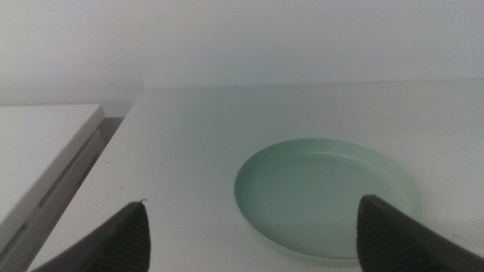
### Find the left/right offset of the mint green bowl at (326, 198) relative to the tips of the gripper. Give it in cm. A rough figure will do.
9 to the right

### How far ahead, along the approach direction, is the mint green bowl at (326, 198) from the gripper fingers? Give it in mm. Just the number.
221

